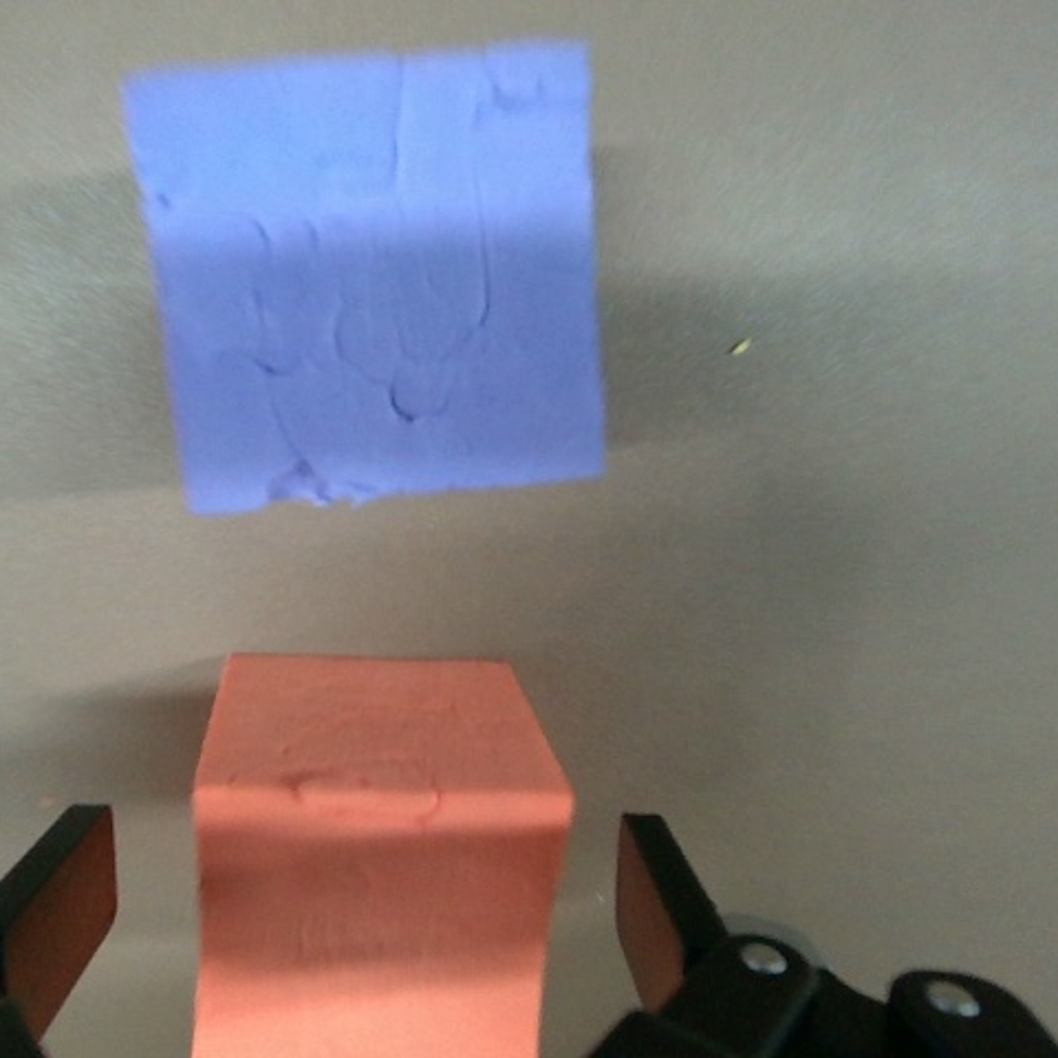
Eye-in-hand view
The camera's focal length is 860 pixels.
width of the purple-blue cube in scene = 6.1 cm.
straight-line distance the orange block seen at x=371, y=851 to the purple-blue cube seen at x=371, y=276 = 8.9 cm.
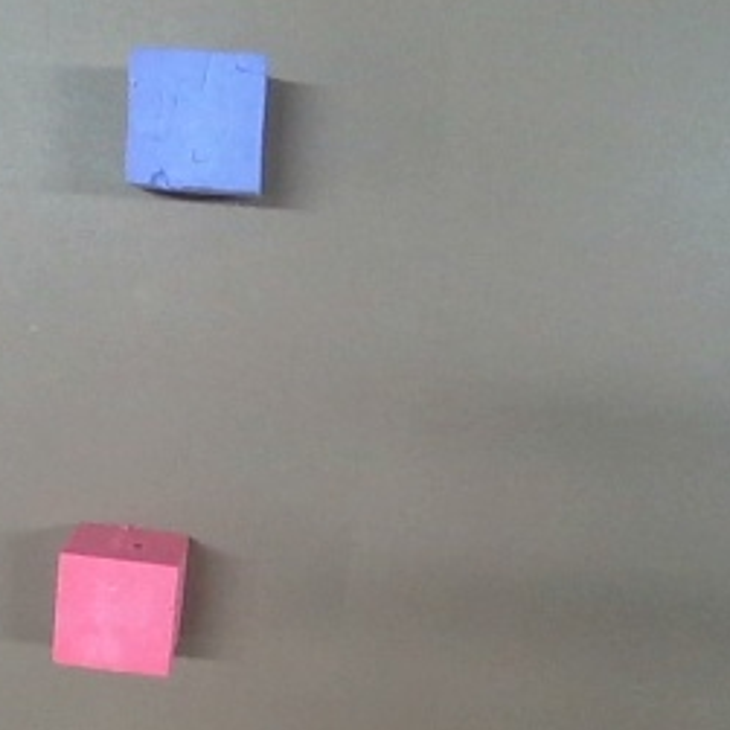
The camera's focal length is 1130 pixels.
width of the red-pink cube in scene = 6.4 cm.
